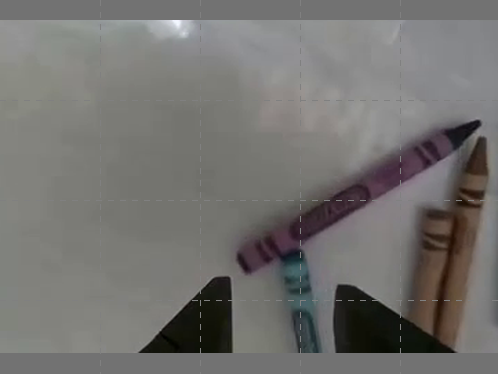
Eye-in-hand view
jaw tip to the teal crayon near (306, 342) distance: 6.3 centimeters
